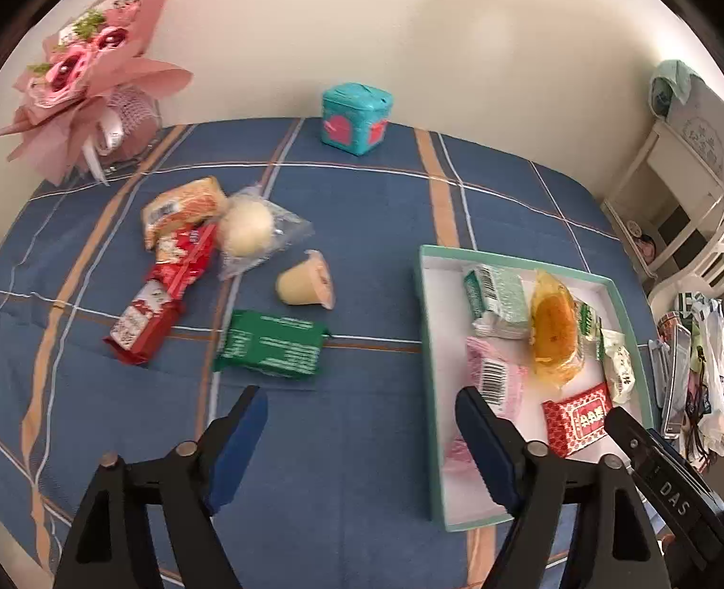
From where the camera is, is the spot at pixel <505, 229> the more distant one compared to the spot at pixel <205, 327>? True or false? true
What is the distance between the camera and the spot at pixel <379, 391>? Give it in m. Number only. 0.208
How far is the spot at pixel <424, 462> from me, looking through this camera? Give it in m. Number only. 0.183
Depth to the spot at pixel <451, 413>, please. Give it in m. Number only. 0.203
